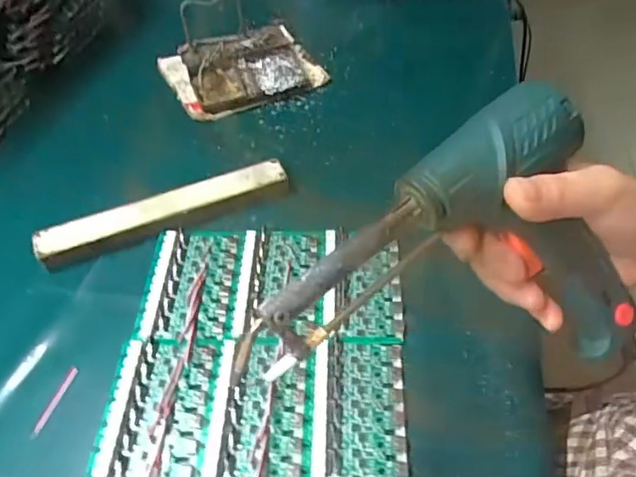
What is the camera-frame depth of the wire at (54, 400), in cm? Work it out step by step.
Opposite edges: (76, 367), (32, 437)
True size across the view ≈ 5.3 cm
Size in pixels = √((76 − 32)² + (437 − 367)²) = 83 px
Focal length ≈ 540 px
Distance from the camera = focal length × true size ÷ size in pixels = 540 × 5.3 ÷ 83 = 34.5 cm
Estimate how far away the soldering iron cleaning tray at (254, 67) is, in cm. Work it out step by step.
Opposite edges: (171, 91), (306, 50)
True size across the view ≈ 14.7 cm
Size in pixels = √((306 − 171)² + (91 − 50)²) = 141 px
Distance from the camera = focal length × true size ÷ size in pixels = 540 × 14.7 ÷ 141 = 56.3 cm
